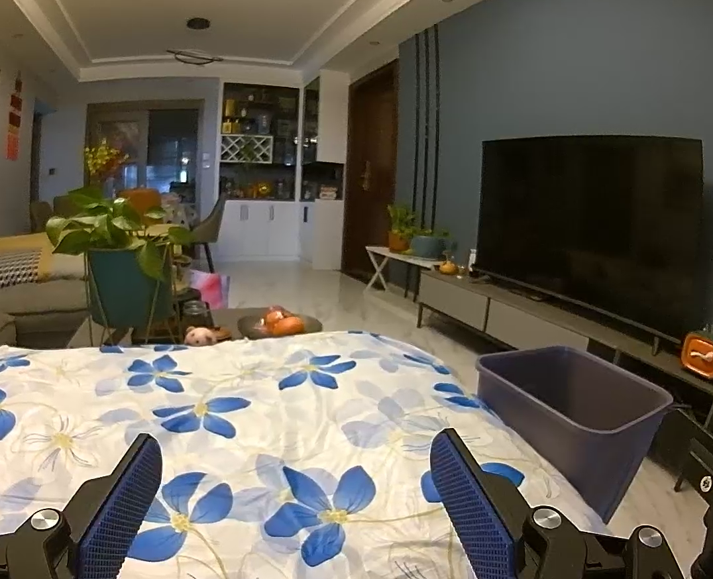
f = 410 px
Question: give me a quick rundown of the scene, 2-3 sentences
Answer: A home living area seen over a cloth-covered surface, with two gripper fingers at the bottom edge. There's a screen along the right wall, an open plastic tub near it, and some leafy plants around the room. Further back are a dark wooden door, white cupboards and a dining area.

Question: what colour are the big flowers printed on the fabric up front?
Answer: Blue with yellow centres

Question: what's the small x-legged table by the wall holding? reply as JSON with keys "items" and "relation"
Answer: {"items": "plants in pots", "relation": "on"}

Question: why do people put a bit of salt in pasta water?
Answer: It seasons the pasta as it cooks, so it tastes less bland.

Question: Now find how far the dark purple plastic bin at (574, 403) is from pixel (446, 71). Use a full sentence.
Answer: The actual distance between pixel (446, 71) and the dark purple plastic bin at (574, 403) is close to 2.90 m.

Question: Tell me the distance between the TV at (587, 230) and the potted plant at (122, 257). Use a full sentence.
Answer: The TV at (587, 230) and the potted plant at (122, 257) are 1.84 m apart.

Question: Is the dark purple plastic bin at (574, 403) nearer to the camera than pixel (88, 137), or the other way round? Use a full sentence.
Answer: Weighing pixel (88, 137) against the dark purple plastic bin at (574, 403) for camera distance, the nearer is the dark purple plastic bin at (574, 403).

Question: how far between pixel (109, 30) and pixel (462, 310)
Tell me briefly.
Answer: As the crow flies, pixel (109, 30) to pixel (462, 310) is 3.97 m.

